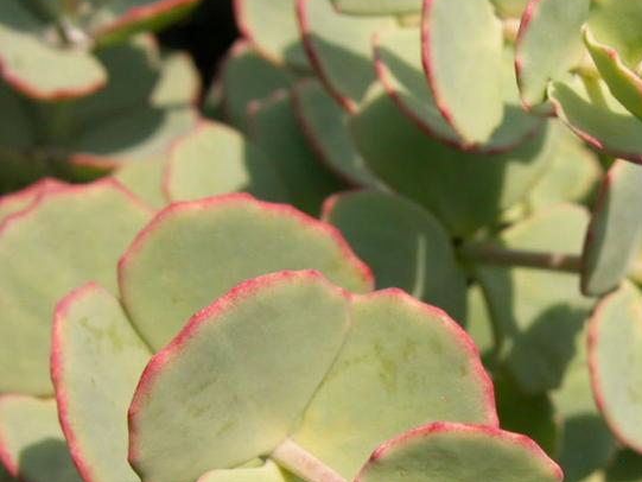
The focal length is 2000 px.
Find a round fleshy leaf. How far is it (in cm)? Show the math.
Location: (223, 259)
Edge pixels: (119, 280), (339, 235)
Apparent size = sqrt((339 - 119)**2 + (280 - 235)**2) = 225 px
Physical size ~ 2.1 cm
Distance = focal length * physical size / apparent size = 2000 * 2.1 / 225 = 18.7 cm
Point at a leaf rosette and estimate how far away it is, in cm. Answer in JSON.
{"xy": [625, 48], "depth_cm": 18.2}
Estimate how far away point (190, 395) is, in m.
0.169
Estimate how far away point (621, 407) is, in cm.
20.9
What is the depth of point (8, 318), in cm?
19.8
